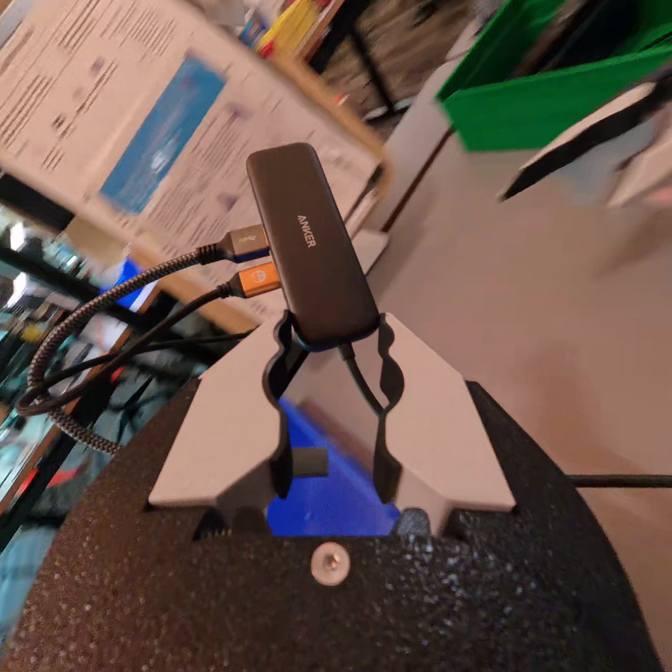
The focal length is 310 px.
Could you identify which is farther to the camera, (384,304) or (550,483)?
(384,304)

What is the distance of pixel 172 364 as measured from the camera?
2488 mm

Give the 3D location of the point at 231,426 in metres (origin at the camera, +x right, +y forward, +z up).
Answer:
(-0.026, 0.078, -0.023)

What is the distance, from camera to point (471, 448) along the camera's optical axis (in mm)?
73

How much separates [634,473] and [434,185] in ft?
1.579

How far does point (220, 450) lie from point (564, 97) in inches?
19.64

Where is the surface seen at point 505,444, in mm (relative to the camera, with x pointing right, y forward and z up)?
(40, 74, -26)

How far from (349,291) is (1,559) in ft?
16.186

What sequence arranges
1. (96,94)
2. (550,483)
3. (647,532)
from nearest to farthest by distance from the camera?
(550,483) < (647,532) < (96,94)

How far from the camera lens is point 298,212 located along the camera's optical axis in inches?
6.44

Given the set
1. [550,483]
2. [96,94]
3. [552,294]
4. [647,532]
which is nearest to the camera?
[550,483]

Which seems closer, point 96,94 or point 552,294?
point 552,294

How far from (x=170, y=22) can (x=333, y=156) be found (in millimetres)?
247

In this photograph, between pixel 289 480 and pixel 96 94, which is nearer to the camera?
pixel 289 480

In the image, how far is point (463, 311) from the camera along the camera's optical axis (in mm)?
397

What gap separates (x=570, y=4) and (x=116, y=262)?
5.448 feet

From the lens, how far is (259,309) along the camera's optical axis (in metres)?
0.436

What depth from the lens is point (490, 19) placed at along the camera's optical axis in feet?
2.212

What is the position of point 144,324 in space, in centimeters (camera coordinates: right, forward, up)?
(-44.8, 73.1, 2.7)

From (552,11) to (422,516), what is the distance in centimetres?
72.1

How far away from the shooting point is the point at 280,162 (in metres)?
0.174

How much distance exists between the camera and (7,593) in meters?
2.585

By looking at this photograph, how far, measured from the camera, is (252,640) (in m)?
0.041
